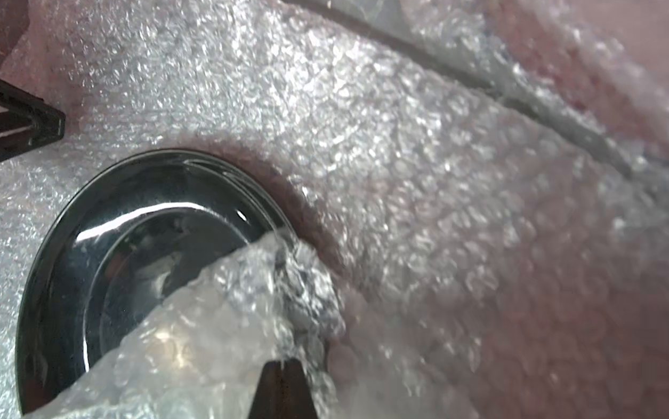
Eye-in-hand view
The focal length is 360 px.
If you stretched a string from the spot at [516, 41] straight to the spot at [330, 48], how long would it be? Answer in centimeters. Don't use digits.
Eight centimetres
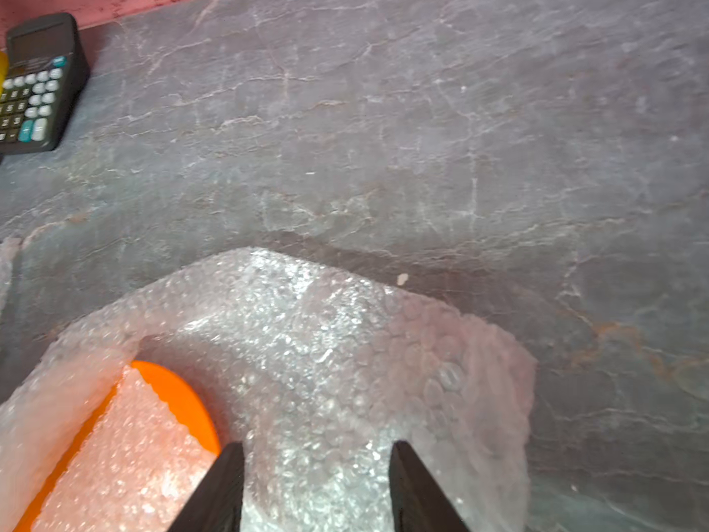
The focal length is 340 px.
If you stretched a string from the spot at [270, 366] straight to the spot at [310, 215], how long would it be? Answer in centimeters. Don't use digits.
Ten centimetres
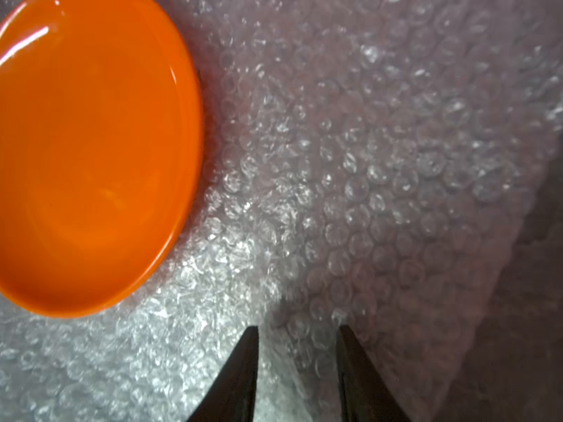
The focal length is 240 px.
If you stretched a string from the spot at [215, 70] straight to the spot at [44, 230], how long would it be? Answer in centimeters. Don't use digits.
Twelve centimetres
